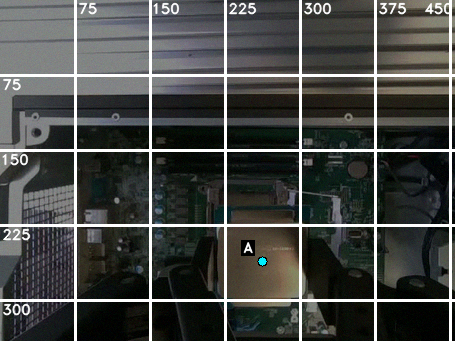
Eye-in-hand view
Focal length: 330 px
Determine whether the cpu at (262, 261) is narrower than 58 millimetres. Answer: yes
